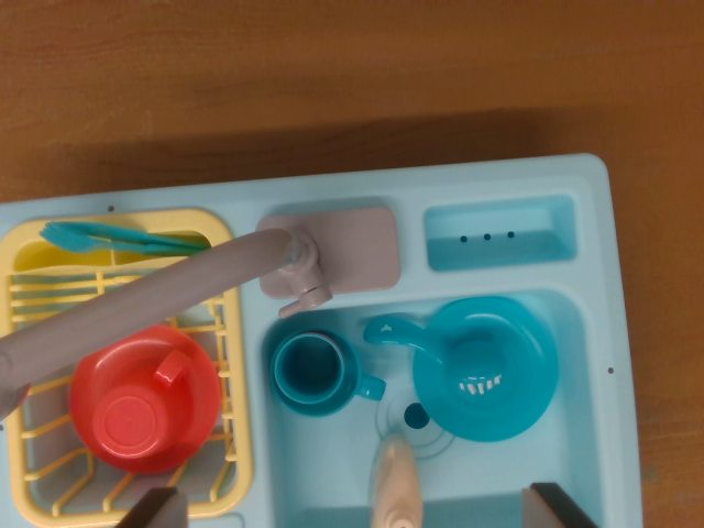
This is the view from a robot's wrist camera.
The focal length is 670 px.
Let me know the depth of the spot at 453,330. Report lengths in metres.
0.468 m.
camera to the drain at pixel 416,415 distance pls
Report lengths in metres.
0.476 m.
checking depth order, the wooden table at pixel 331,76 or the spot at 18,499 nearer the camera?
The spot at 18,499.
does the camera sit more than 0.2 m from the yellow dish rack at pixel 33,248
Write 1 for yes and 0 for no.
1
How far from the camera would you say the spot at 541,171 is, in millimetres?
415 mm.
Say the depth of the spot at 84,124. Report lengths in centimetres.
51.6 cm.
